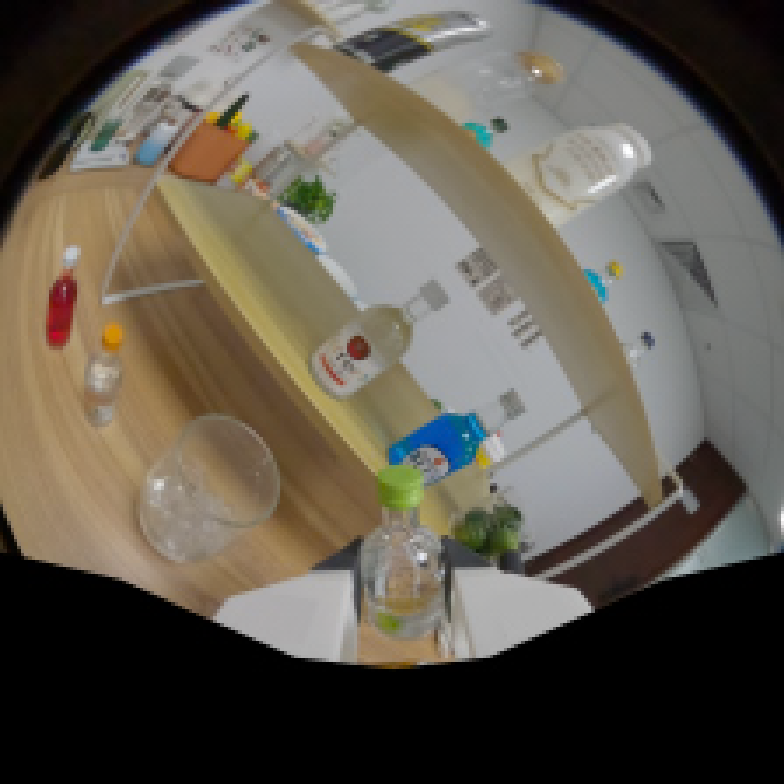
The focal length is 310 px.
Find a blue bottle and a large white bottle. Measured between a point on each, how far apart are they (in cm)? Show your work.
Blue bottle: at (446, 446), depth ~ 19.3 cm
Large white bottle: at (379, 337), depth ~ 17.7 cm
Difference in the image plane ~ 7.9 cm
Depth difference = 19.3 - 17.7 = 1.6 cm
Total distance = sqrt(difference in the image plane**2 + depth difference**2) = sqrt(7.9**2 + 1.6**2) = 8.1 cm
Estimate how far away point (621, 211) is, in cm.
136.2
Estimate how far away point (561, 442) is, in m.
2.063
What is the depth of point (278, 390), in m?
0.403
